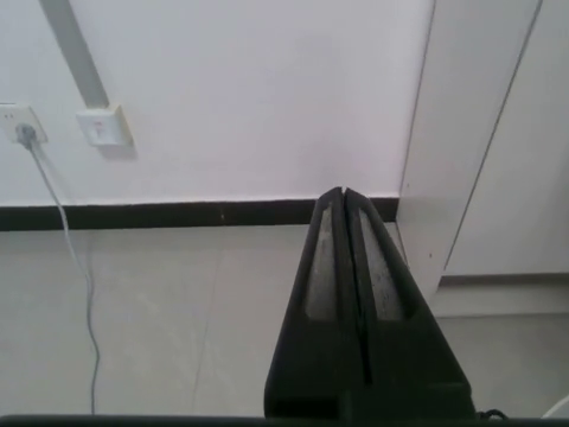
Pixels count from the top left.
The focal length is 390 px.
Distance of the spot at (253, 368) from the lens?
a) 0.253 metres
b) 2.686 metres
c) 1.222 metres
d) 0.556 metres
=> d
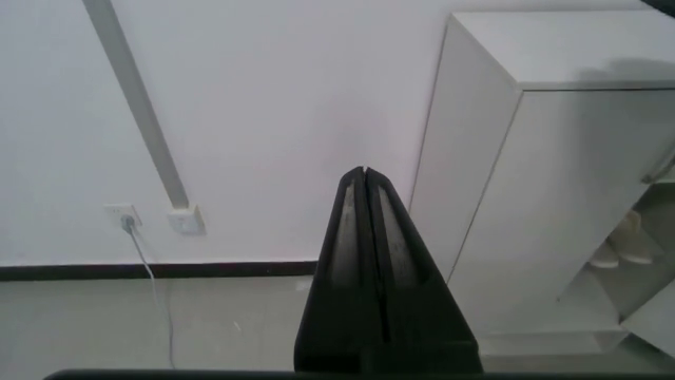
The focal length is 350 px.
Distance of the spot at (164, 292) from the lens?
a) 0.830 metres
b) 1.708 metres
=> a
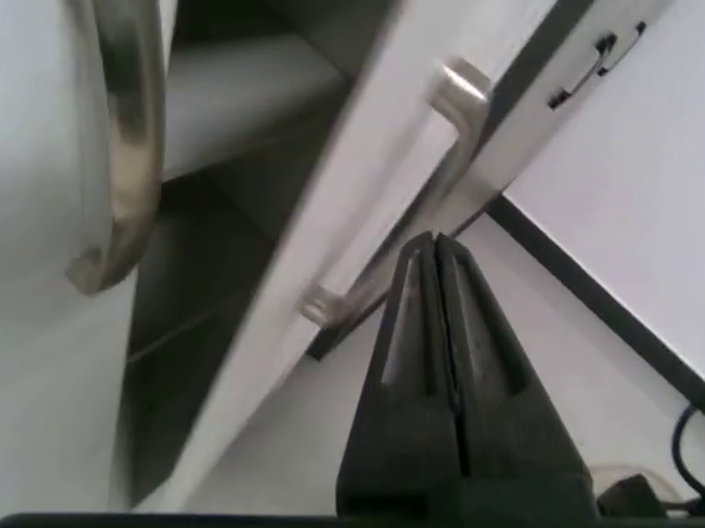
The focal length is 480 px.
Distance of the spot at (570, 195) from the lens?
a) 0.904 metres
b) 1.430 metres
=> b
